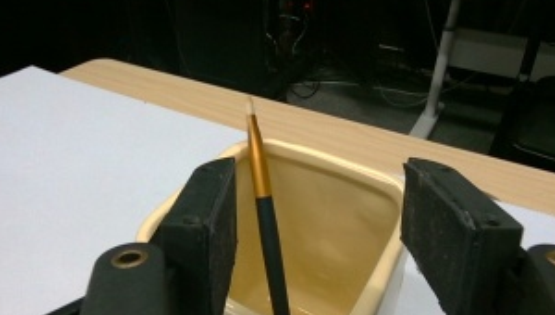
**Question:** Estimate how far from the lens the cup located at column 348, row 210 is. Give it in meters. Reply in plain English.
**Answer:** The cup located at column 348, row 210 is at a depth of 0.172 meters.

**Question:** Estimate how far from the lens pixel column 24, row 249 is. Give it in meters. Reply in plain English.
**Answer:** Pixel column 24, row 249 is at a depth of 0.274 meters.

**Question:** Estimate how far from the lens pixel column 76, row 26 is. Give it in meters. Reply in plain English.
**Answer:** Pixel column 76, row 26 is at a depth of 1.445 meters.

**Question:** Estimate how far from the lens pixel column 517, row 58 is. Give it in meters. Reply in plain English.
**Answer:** Pixel column 517, row 58 is at a depth of 1.375 meters.

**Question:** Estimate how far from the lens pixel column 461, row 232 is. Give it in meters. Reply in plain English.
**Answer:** Pixel column 461, row 232 is at a depth of 0.070 meters.

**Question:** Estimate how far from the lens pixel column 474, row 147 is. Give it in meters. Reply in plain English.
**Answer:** Pixel column 474, row 147 is at a depth of 1.490 meters.

